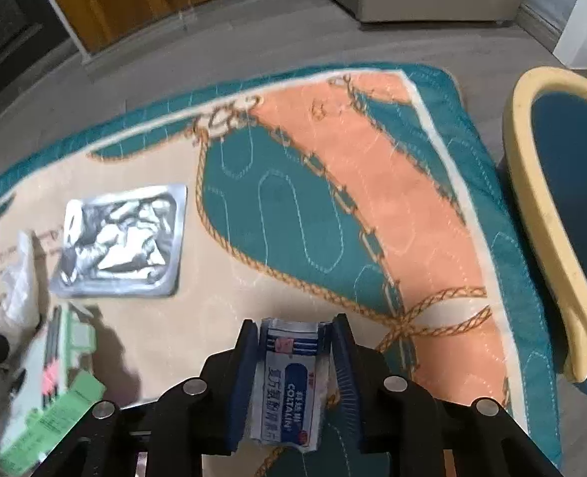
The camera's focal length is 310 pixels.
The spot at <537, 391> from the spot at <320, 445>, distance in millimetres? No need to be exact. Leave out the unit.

113

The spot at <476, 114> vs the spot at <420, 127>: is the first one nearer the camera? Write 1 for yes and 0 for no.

0

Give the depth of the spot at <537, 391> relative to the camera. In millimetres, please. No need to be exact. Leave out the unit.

104

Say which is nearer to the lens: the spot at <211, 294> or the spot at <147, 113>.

spot at <211, 294>

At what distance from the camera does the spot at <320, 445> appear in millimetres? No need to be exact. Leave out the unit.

116

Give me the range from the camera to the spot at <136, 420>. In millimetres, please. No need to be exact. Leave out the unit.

67

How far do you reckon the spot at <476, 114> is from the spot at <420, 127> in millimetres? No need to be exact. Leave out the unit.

439

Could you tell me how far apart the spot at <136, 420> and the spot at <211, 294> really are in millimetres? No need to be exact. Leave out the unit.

87

